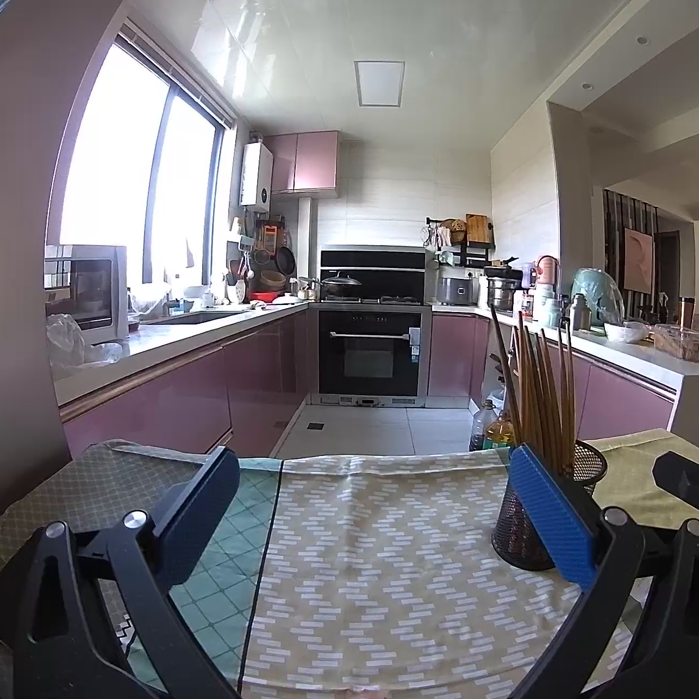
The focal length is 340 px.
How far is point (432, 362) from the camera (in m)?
2.488
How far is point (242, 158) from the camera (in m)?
2.129
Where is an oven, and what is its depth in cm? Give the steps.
Position in the image: (370, 351)
Opposite edges: (312, 353), (429, 356)
Size in pixels = sqrt((429 - 312)^2 + (356 - 353)^2) = 117 px
Actual size ≈ 86.8 cm
Depth = focal length * actual size / size in pixels = 340 * 86.8 / 117 = 252.2 cm
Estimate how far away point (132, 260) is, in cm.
130.9
